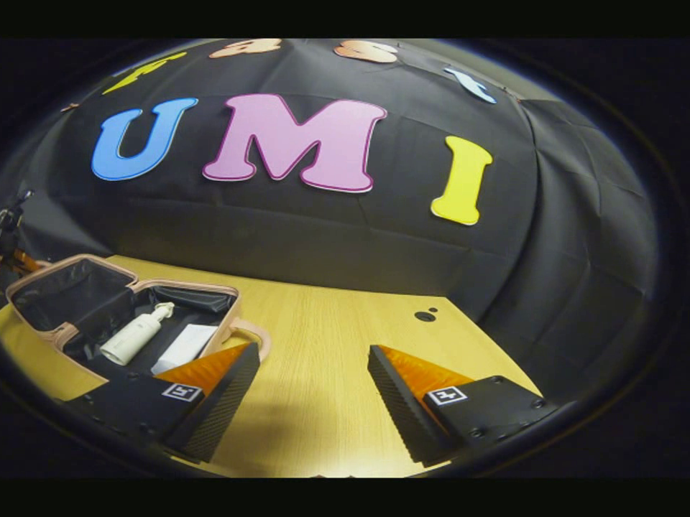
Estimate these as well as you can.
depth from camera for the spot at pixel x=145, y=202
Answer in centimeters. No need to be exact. roughly 38 cm
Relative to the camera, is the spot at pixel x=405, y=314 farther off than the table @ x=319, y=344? yep
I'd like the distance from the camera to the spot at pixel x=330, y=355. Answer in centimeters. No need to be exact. roughly 33 cm
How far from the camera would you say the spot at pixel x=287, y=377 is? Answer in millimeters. roughly 254 mm
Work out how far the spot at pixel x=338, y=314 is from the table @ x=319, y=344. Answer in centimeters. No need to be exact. roughly 12 cm
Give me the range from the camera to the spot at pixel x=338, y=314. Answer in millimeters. roughly 466 mm
